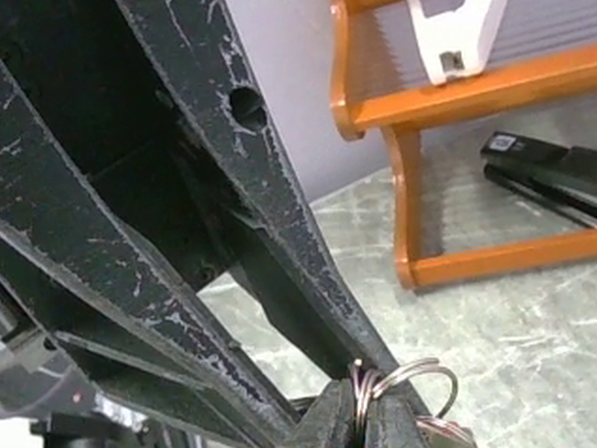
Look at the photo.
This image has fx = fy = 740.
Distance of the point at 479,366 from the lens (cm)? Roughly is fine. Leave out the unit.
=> 54
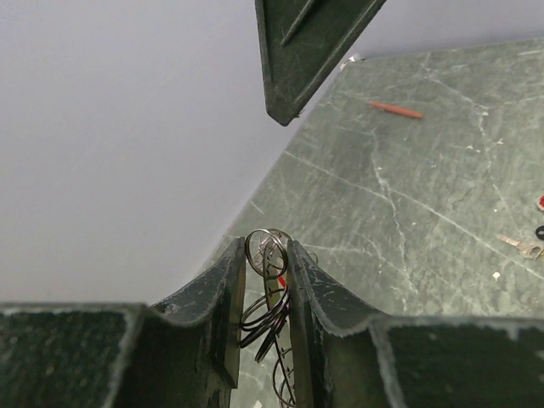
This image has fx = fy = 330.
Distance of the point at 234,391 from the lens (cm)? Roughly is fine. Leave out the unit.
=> 50
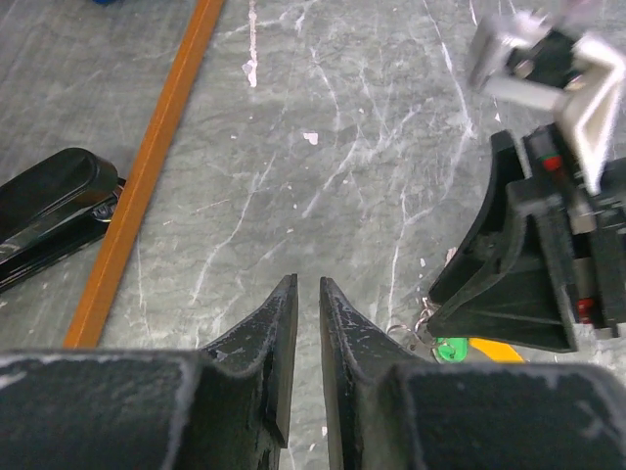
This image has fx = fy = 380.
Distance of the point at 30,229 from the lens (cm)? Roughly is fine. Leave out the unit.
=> 21
